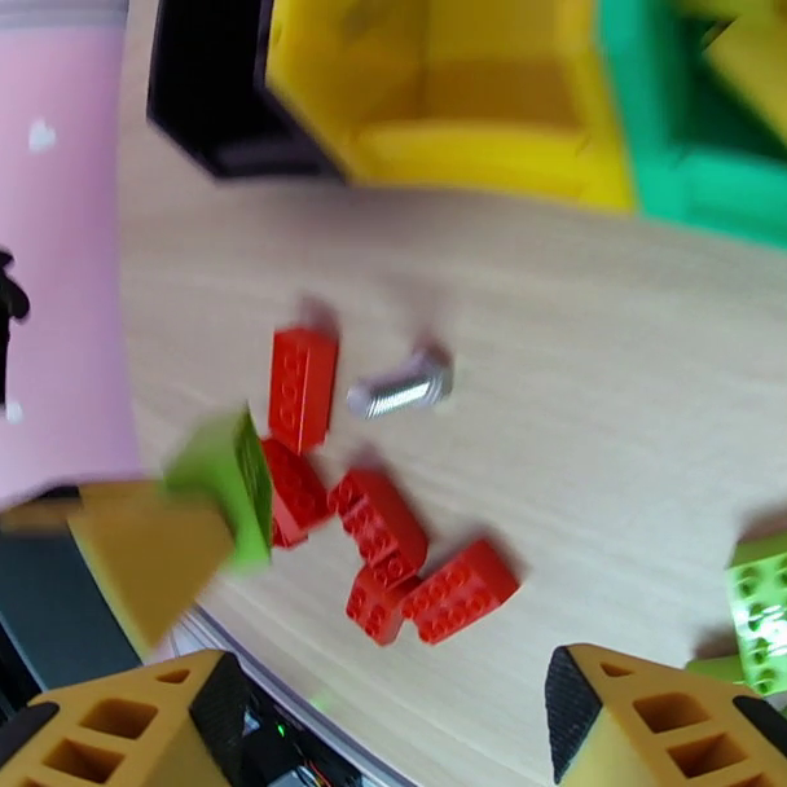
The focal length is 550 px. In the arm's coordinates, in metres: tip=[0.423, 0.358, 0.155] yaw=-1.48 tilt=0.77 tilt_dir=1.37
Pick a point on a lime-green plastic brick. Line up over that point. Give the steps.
Lime-green plastic brick: pixel (770, 583)
Going straight down, the gripper lands at: (650, 457)
Error right in the image ≈ 0.062 m
Error up in the image ≈ -0.029 m
Image right, in the arm's axes = (cos(yaw), sin(yaw)) = (cos(-1.48), sin(-1.48)) = (0.091, -0.996)
Image up, in the arm's axes = (-sin(yaw), cos(yaw)) = (0.996, 0.091)
Move = error right · image right + error up · image up = 0.062 · (0.091, -0.996) + (-0.029) · (0.996, 0.091) = (-0.023, -0.064) m
New position = tip + move = (0.423, 0.358) + (-0.023, -0.064) = (0.400, 0.294) m
Distance to move = √((-0.023)² + (-0.064)²) = 0.068 m
Lined up before the move (within 0.02 m)? 0.068 ≥ 0.02, so no
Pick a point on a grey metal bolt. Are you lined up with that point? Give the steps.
Grey metal bolt: pixel (422, 381)
Going straight down, the gripper lands at: (650, 457)
Error right in the image ≈ -0.099 m
Error up in the image ≈ 0.017 m
Image right, in the arm's axes = (cos(yaw), sin(yaw)) = (cos(-1.48), sin(-1.48)) = (0.091, -0.996)
Image up, in the arm's axes = (-sin(yaw), cos(yaw)) = (0.996, 0.091)
Move = error right · image right + error up · image up = -0.099 · (0.091, -0.996) + 0.017 · (0.996, 0.091) = (0.008, 0.100) m
New position = tip + move = (0.423, 0.358) + (0.008, 0.100) = (0.431, 0.458) m
Distance to move = √(0.008² + 0.100²) = 0.100 m
Lined up (within 0.02 m)? 0.100 ≥ 0.02, so no
